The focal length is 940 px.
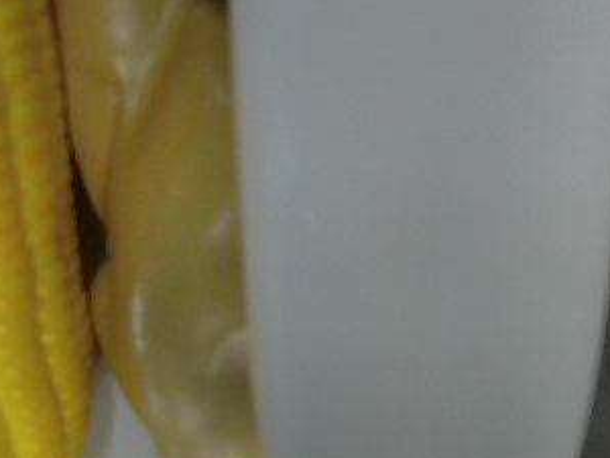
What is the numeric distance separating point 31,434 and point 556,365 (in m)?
0.084

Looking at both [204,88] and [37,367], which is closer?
[204,88]

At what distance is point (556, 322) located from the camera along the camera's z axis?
0.344 ft

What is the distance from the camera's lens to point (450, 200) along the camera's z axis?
100 millimetres

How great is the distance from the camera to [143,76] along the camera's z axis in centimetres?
12.1

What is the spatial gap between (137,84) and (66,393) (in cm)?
5.4

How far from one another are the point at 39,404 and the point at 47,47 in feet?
0.179

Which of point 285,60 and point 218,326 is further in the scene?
point 218,326

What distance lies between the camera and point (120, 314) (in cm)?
12.9

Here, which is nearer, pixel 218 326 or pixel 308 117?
pixel 308 117

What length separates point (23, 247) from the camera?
0.429ft

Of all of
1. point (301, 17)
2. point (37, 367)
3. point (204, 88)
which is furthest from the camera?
point (37, 367)

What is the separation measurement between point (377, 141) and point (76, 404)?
0.255 ft

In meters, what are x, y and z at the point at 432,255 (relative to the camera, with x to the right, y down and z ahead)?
(0.014, 0.003, 0.102)

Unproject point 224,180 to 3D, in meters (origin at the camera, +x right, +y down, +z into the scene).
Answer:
(-0.010, -0.006, 0.120)

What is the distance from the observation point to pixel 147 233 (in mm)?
124

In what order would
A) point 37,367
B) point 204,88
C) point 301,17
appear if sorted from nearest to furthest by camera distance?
point 301,17
point 204,88
point 37,367

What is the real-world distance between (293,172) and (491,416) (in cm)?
3.7

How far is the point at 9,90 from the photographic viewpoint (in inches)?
4.80

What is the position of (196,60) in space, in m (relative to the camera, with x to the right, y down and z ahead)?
(-0.013, -0.021, 0.118)

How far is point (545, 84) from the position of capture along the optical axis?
0.317 feet

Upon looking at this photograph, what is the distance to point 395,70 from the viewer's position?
9.6 centimetres
